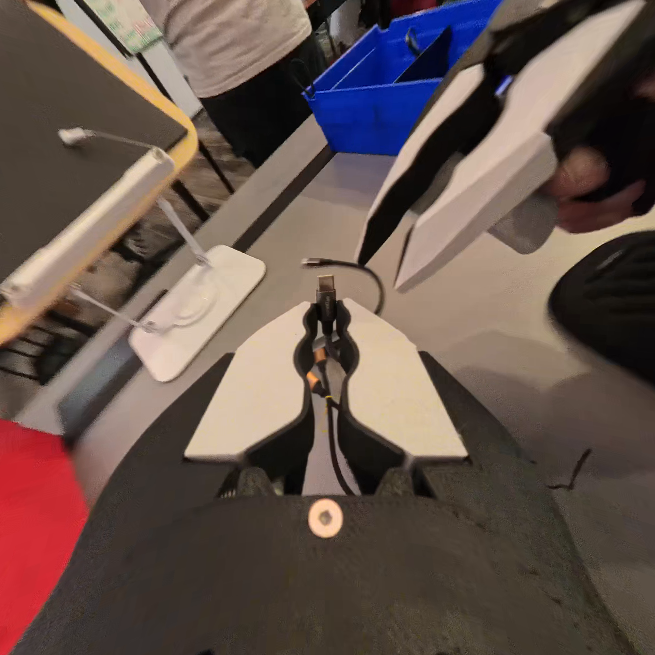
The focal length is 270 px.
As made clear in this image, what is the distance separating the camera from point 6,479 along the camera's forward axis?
275 mm

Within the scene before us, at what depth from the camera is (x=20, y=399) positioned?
6.263 ft

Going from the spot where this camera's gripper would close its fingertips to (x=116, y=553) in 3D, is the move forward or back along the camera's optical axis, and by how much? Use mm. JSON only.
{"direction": "back", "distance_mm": 95}

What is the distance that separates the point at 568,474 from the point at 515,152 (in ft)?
0.692

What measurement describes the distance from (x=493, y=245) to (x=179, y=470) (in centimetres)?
34.1

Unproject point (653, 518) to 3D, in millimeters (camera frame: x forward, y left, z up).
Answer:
(163, -193, -113)

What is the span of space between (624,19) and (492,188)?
0.053m

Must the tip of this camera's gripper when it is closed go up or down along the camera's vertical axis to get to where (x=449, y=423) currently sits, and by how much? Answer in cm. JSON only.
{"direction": "down", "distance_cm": 3.5}

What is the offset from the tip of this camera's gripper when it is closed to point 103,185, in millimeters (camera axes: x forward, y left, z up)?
(149, 238, 140)

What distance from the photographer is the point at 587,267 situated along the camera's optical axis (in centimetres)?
23.1

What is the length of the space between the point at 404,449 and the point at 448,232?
7.7 centimetres

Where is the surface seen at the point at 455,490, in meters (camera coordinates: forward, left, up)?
(0.056, -0.026, -0.033)

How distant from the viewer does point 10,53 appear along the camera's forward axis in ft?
0.953

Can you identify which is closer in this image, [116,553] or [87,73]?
[116,553]

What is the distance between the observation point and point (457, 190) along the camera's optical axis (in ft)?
0.322

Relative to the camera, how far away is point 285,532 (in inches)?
1.86

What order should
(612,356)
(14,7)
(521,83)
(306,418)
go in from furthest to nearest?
(14,7) > (612,356) > (521,83) > (306,418)

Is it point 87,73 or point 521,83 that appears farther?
point 87,73

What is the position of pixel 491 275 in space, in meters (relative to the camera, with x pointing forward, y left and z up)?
(0.281, -0.167, 0.053)

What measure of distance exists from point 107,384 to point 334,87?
624 millimetres

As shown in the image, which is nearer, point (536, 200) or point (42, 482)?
point (536, 200)

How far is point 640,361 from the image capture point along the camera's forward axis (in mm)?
191

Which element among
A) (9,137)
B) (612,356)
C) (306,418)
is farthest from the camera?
(9,137)

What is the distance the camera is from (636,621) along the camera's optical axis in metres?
0.148

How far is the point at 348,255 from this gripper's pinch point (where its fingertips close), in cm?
24.7

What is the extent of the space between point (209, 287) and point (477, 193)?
41.9 cm

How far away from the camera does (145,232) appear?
257.6cm
